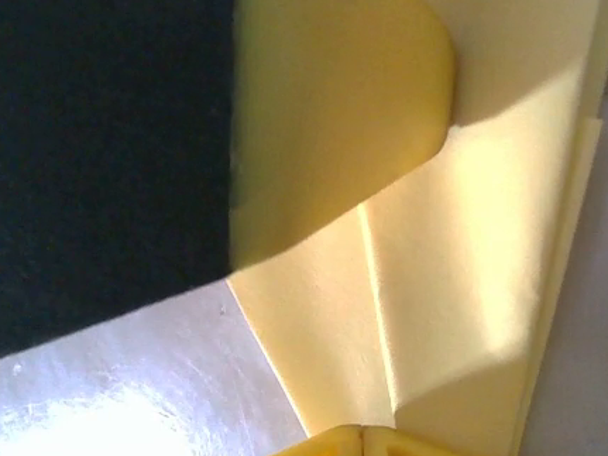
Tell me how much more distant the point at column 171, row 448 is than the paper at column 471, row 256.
By about 0.062 m.
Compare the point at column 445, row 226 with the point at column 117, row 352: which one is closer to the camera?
Going with the point at column 445, row 226.
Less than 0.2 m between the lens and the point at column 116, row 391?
yes
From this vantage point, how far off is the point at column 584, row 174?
Its depth is about 0.065 m.
